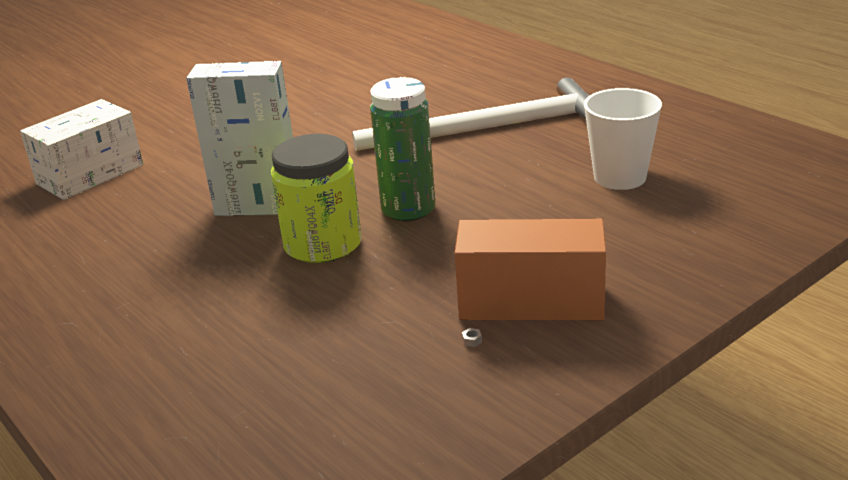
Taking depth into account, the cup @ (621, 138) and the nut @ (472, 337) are 313 millimetres apart.
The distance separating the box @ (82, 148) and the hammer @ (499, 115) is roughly 512 millimetres.
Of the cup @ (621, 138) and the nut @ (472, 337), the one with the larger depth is the cup.
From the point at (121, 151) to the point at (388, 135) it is 389 millimetres.
